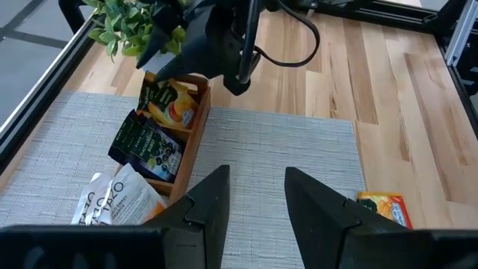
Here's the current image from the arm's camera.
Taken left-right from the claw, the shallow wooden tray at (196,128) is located 7cm left.
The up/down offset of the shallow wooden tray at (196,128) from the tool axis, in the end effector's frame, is 5cm down.
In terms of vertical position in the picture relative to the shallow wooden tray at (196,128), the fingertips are further down.
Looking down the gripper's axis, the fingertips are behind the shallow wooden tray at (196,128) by 22cm.
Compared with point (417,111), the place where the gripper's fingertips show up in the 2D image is lower.
